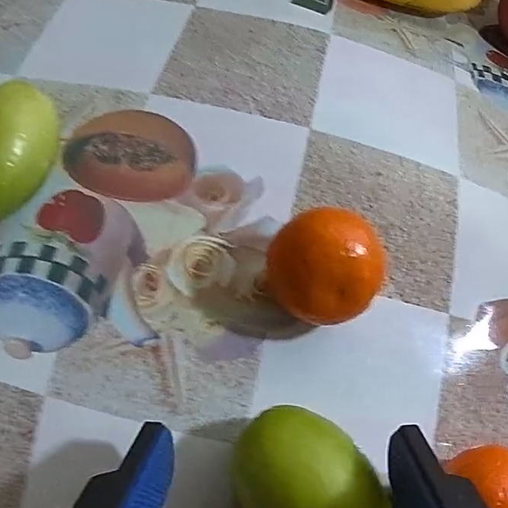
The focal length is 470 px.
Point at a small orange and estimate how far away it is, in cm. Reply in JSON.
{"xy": [325, 265], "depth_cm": 13.1}
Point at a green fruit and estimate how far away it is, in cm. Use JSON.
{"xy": [316, 498], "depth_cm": 10.8}
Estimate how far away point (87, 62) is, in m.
0.171
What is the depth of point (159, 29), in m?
0.181
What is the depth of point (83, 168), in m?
0.160
